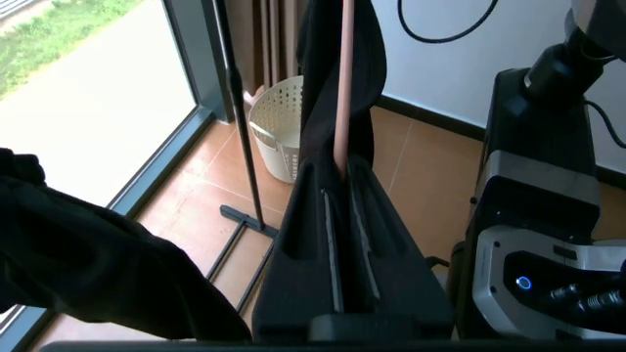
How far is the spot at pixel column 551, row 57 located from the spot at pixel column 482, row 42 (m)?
0.93

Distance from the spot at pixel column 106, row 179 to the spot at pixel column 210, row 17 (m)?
0.80

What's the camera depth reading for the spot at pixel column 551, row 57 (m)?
0.48

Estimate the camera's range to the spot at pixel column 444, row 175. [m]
1.52

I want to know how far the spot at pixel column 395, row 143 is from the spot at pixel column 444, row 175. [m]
0.28

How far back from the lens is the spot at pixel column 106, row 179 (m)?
1.34

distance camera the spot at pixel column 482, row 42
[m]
1.27

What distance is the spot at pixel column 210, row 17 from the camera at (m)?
1.18

